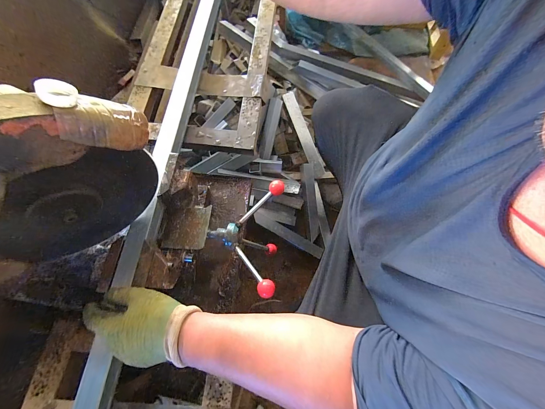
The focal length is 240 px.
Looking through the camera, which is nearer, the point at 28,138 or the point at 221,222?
the point at 28,138

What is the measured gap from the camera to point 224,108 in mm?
941

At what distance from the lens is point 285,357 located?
0.991 ft

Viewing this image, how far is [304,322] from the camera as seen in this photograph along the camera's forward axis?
0.34m

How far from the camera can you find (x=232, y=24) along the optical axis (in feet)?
3.55

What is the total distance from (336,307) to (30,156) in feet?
1.52

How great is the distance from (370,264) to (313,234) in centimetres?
48.2

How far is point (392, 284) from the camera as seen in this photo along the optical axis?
1.107 feet

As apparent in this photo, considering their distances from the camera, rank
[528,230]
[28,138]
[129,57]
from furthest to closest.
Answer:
[129,57], [28,138], [528,230]

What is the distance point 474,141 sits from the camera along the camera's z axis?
0.21 m

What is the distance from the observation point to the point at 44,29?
0.84 m

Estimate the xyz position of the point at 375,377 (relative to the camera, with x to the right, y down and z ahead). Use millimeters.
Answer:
(114, 190, 262)

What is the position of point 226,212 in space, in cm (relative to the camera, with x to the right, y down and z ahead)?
(-12.8, 2.3, 66.4)

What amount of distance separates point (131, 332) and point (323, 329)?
26.2cm

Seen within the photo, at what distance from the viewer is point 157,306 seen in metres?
0.34

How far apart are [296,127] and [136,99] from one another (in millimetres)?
557

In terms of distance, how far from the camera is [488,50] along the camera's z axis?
0.18m

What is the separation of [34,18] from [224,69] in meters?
0.64

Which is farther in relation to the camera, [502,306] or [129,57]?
[129,57]

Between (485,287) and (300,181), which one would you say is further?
(300,181)

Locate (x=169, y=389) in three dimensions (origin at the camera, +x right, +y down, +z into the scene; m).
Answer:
(-0.182, 0.326, 0.420)

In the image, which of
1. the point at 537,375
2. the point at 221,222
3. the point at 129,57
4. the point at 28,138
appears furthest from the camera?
the point at 129,57

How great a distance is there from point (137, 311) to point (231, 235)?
0.23 metres
